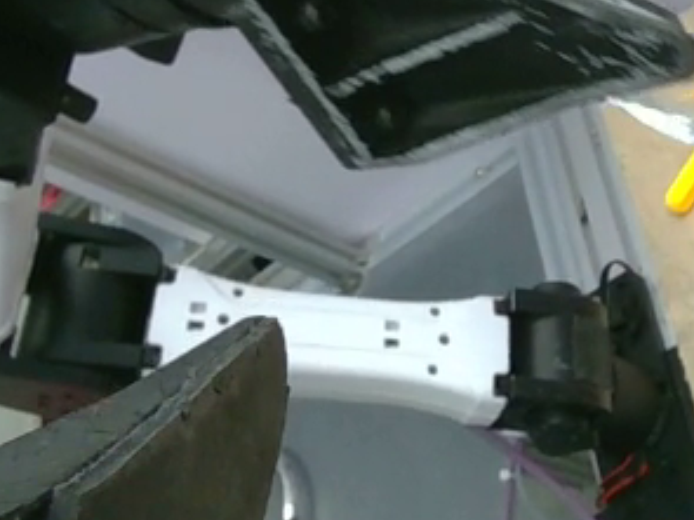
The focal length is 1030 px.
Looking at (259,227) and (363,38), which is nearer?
(363,38)

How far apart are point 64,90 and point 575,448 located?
15.24 inches

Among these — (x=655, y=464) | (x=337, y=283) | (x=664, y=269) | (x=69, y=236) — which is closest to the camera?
(x=69, y=236)

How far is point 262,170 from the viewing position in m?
0.893

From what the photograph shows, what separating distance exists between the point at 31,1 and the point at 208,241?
0.679m

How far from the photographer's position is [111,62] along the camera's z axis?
78.7 centimetres

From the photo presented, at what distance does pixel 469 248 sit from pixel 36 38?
588 mm

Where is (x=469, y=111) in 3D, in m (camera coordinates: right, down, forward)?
(0.027, -0.032, 0.222)

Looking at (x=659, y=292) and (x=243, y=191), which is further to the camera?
(x=243, y=191)

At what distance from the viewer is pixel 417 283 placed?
909 millimetres

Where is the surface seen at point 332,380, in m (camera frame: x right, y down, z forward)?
(-0.005, 0.064, 0.570)

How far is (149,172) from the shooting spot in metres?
0.866

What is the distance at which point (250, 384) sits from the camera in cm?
13.3

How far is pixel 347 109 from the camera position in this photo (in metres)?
0.229

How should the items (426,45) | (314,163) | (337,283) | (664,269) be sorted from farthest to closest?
(337,283)
(314,163)
(664,269)
(426,45)

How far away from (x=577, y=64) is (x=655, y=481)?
49.8 cm

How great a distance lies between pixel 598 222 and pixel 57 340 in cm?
40.7

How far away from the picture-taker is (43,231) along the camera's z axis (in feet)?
1.787

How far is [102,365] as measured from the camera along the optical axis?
534mm

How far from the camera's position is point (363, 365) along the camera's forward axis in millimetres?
567

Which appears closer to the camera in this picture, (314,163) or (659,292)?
(659,292)

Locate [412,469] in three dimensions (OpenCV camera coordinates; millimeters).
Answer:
(55, 164, 828)

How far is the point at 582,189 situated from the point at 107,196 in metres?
0.383
